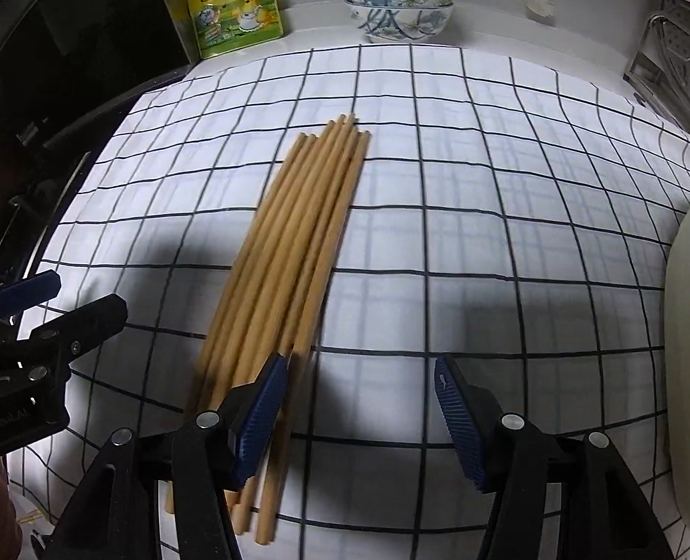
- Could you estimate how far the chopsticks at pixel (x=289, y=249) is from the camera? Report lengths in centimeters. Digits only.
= 15.1
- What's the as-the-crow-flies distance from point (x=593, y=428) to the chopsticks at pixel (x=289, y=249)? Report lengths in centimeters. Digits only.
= 17.6
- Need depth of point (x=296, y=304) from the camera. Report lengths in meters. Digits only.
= 0.139
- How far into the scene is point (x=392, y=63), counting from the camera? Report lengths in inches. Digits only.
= 8.8
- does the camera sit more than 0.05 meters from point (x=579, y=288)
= Yes.
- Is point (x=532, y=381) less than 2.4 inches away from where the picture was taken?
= No.
